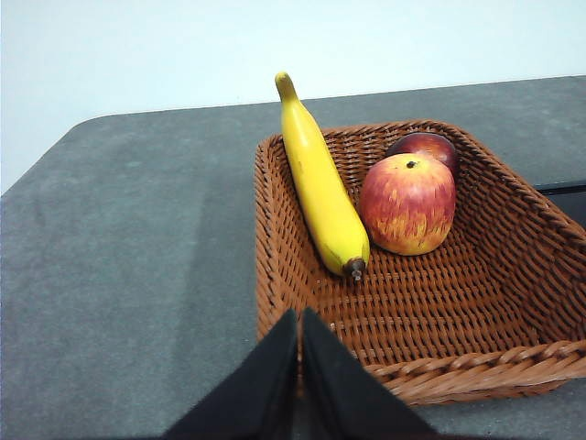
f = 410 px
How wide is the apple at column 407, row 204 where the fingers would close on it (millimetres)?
Around 70 millimetres
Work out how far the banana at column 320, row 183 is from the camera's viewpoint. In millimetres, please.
Around 326 millimetres
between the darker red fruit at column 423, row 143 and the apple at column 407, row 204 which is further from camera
The darker red fruit
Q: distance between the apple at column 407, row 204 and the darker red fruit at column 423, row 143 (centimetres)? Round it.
Around 8 centimetres
